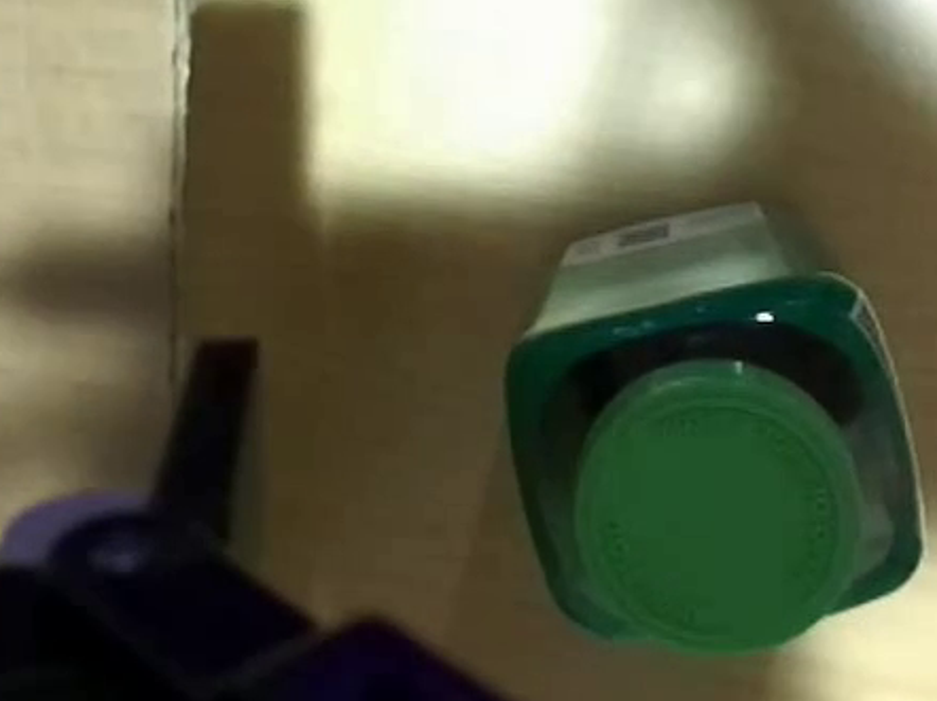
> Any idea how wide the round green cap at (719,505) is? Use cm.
Approx. 5.6 centimeters
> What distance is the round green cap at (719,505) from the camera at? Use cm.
Approx. 30.9 centimeters
